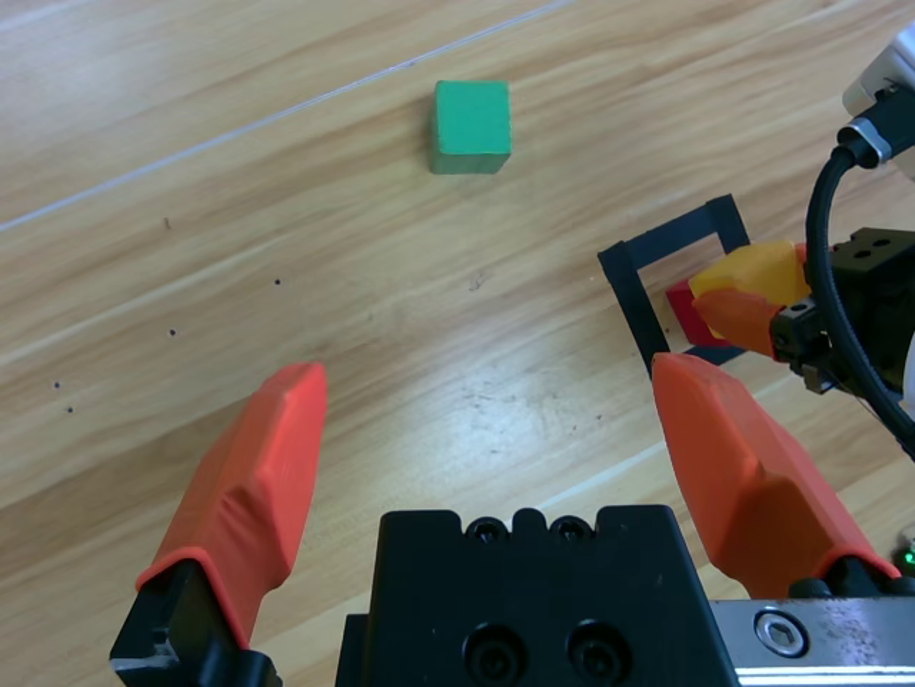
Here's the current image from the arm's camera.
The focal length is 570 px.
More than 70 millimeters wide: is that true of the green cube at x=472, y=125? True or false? false
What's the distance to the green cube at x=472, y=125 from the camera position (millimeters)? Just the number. 306
